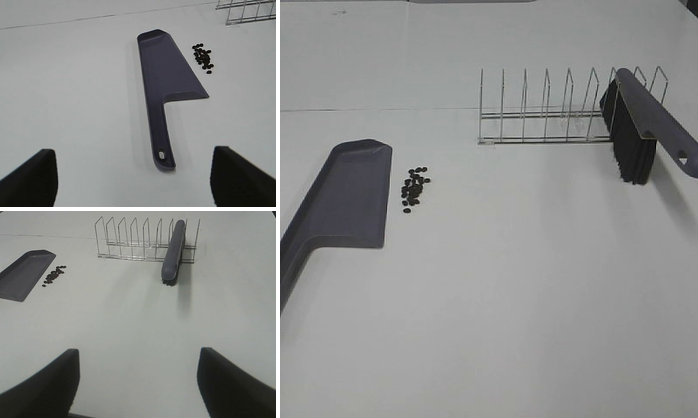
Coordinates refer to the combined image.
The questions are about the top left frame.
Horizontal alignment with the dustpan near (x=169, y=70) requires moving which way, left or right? right
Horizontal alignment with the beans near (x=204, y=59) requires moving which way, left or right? right
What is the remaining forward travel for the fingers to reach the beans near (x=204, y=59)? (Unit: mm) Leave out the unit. 403
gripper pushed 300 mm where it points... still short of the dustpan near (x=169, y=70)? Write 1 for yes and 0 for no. 1
